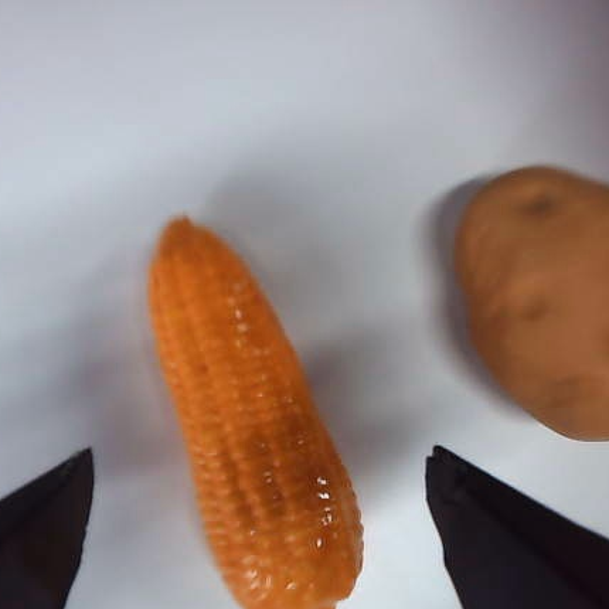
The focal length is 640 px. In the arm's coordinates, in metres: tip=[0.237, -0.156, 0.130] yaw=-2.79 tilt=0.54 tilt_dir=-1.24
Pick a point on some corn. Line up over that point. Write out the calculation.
Corn: pixel (276, 503)
Where the gripper would land: (259, 468)
Gap right in the image ≈ 0.005 m
Gap up in the image ≈ -0.009 m
Image right, in the arm's axes = (cos(yaw), sin(yaw)) = (cos(-2.79), sin(-2.79)) = (-0.939, -0.344)
Image up, in the arm's axes = (-sin(yaw), cos(yaw)) = (0.344, -0.939)
Move = gap right · image right + gap up · image up = 0.005 · (-0.939, -0.344) + (-0.009) · (0.344, -0.939) = (-0.008, 0.007) m
New position = tip + move = (0.237, -0.156) + (-0.008, 0.007) = (0.229, -0.149) m
Distance to move = √((-0.008)² + 0.007²) = 0.011 m
Already lined up (within 0.02 m)? 0.011 < 0.02, so yes
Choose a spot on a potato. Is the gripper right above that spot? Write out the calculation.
Potato: pixel (570, 269)
Where the gripper would land: (259, 468)
Gap right in the image ≈ 0.093 m
Gap up in the image ≈ 0.059 m
Image right, in the arm's axes = (cos(yaw), sin(yaw)) = (cos(-2.79), sin(-2.79)) = (-0.939, -0.344)
Image up, in the arm's axes = (-sin(yaw), cos(yaw)) = (0.344, -0.939)
Move = gap right · image right + gap up · image up = 0.093 · (-0.939, -0.344) + 0.059 · (0.344, -0.939) = (-0.067, -0.087) m
New position = tip + move = (0.237, -0.156) + (-0.067, -0.087) = (0.170, -0.243) m
Distance to move = √((-0.067)² + (-0.087)²) = 0.110 m
Lined up (within 0.02 m)? 0.110 ≥ 0.02, so no
